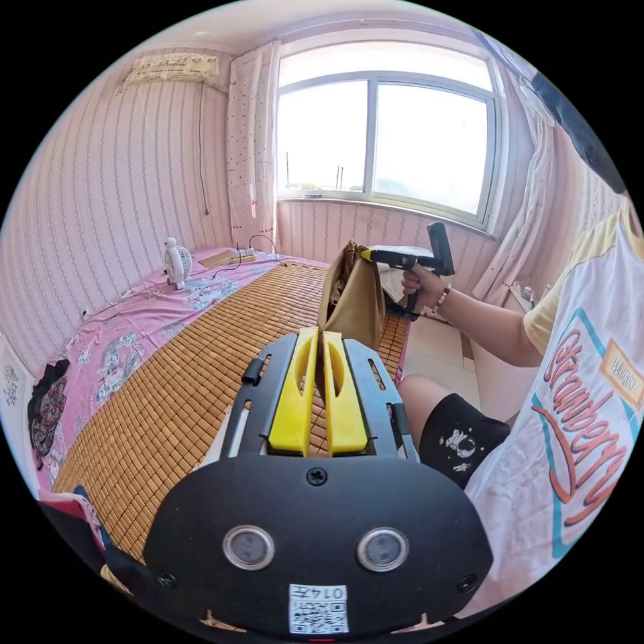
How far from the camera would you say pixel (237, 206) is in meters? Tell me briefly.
It's 1.67 metres away.
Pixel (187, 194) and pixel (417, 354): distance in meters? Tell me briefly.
Around 2.44 metres, point to point.
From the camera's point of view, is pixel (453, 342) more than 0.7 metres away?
yes
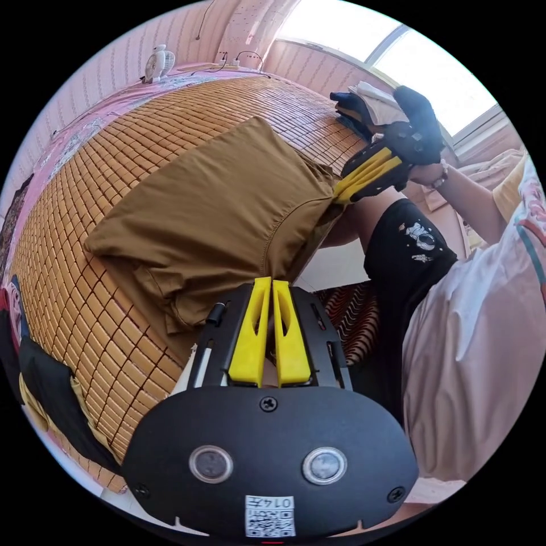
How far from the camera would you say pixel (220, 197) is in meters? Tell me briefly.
It's 0.23 metres away.
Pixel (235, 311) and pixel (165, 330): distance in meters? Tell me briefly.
Around 0.16 metres, point to point.
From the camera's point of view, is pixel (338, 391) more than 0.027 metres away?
yes
